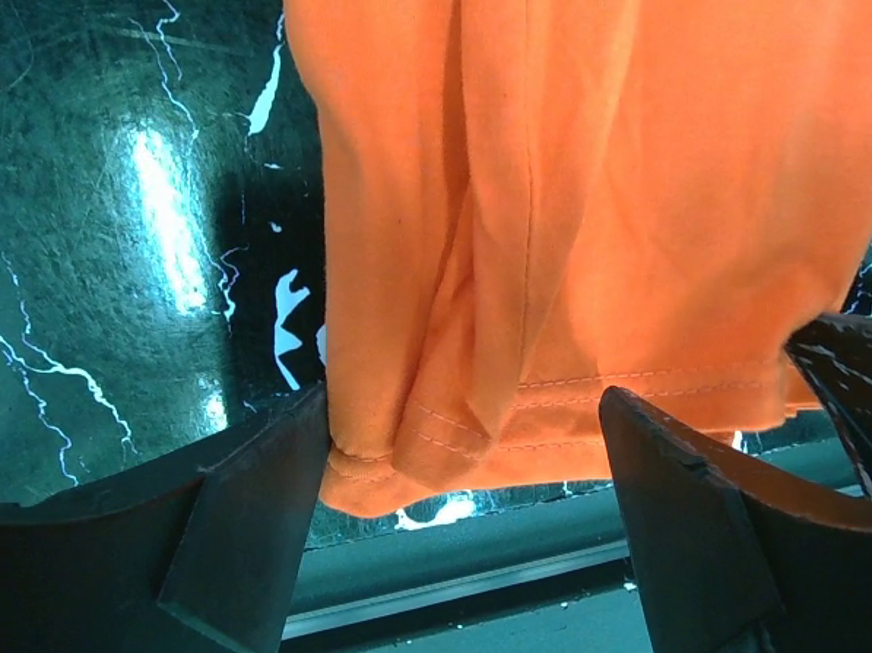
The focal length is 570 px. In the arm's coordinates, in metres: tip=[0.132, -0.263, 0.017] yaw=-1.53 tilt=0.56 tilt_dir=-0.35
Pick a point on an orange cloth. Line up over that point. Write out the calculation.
Orange cloth: at (602, 180)
Going straight down, the gripper lands at: (462, 405)
Offset right in the image ~ 0.033 m
Offset up in the image ~ 0.058 m
Image right, in the arm's axes = (cos(yaw), sin(yaw)) = (cos(-1.53), sin(-1.53)) = (0.041, -0.999)
Image up, in the arm's axes = (-sin(yaw), cos(yaw)) = (0.999, 0.041)
Move = offset right * image right + offset up * image up = 0.033 * (0.041, -0.999) + 0.058 * (0.999, 0.041) = (0.059, -0.031) m
New position = tip + move = (0.132, -0.263) + (0.059, -0.031) = (0.191, -0.294) m
Length of the move = sqrt(0.059**2 + (-0.031)**2) = 0.067 m
Lined up before moving (within 0.02 m)? 0.067 >= 0.02, so no
